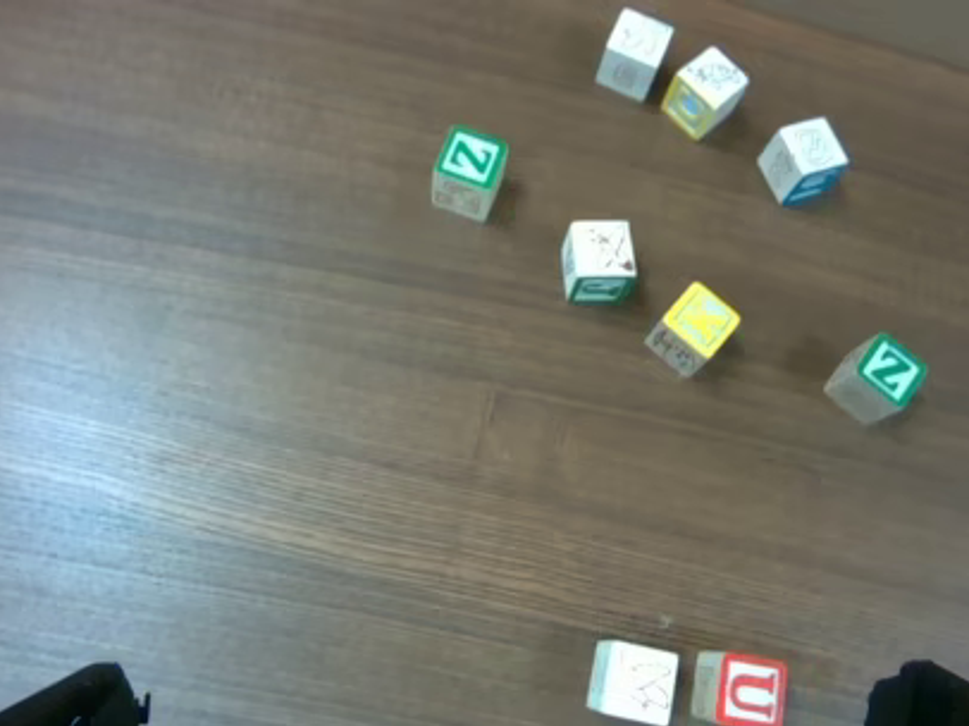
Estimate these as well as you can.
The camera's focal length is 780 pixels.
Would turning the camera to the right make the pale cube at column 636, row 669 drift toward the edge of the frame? No.
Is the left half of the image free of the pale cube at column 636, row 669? Yes.
